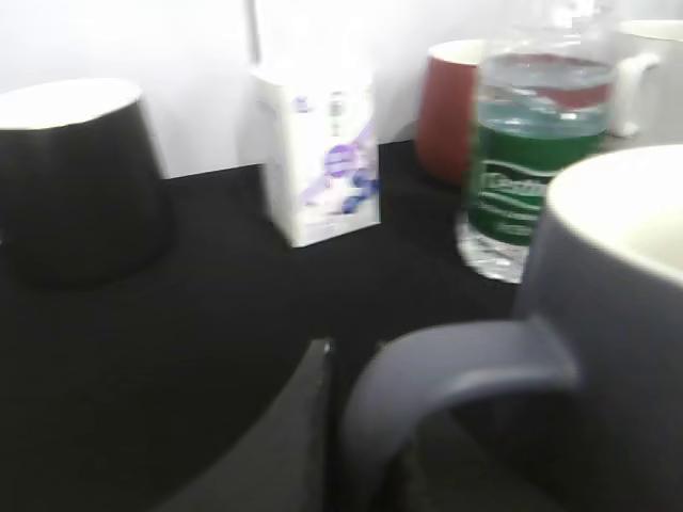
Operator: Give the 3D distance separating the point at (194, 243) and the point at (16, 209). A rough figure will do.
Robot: approx. 0.09 metres
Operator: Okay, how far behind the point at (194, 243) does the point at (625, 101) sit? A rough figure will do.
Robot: approx. 0.06 metres
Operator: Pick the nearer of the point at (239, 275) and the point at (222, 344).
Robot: the point at (222, 344)
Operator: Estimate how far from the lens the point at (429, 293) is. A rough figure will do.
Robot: approx. 0.26 metres
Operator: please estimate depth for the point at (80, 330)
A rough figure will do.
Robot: approx. 0.24 metres
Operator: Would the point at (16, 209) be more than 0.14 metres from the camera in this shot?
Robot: yes
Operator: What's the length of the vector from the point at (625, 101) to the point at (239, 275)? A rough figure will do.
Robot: approx. 0.28 metres
